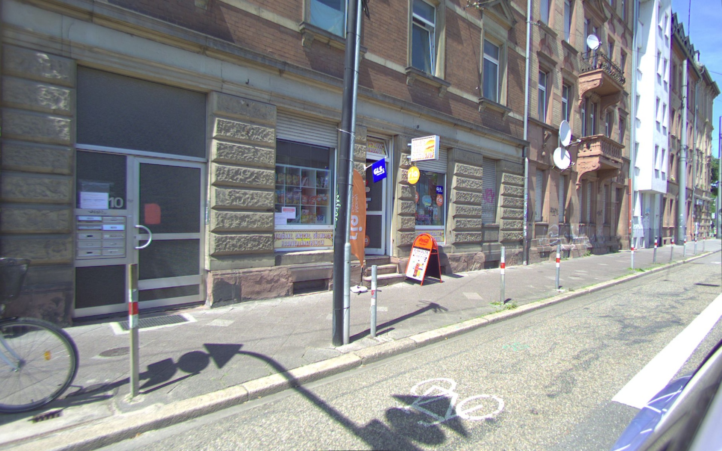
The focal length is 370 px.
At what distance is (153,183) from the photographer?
5580 mm

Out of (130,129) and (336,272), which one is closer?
(130,129)

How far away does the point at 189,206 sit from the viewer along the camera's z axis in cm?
587

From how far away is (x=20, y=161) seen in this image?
4.43 meters

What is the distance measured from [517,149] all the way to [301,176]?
26.5 feet

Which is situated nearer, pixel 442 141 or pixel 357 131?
pixel 357 131

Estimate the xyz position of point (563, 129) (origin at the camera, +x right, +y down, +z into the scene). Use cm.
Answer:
(789, -336, 1416)

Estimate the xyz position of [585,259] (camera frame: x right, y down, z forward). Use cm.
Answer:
(885, 141, 1443)

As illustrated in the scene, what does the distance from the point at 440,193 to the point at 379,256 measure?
8.97 ft

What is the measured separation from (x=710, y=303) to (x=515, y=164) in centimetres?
619

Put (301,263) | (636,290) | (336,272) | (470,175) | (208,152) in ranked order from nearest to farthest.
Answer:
(208,152) < (301,263) < (336,272) < (636,290) < (470,175)

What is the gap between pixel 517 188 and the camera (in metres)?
12.3

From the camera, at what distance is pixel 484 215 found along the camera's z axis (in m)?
11.5

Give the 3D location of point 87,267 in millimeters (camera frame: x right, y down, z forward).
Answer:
(-3694, 612, 5141)

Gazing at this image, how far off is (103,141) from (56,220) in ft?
3.90

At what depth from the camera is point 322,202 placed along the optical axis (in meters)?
7.69

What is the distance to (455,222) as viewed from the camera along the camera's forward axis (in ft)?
33.1

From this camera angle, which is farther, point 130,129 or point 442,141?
point 442,141

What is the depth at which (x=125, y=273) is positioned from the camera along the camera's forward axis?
5345 mm

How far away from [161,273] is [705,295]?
1082 centimetres

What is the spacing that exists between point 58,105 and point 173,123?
141cm

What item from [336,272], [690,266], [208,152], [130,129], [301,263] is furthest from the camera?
[690,266]

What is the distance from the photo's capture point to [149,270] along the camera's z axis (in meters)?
5.54
